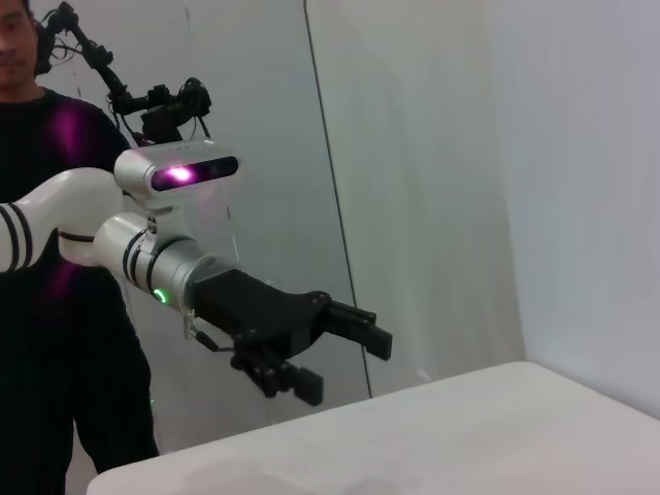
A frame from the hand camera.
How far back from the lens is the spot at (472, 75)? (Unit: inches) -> Around 43.4 inches.
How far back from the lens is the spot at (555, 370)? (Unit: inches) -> Around 34.3 inches.
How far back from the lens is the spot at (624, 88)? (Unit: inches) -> Around 26.0 inches.
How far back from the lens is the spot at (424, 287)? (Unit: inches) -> Around 57.8 inches.
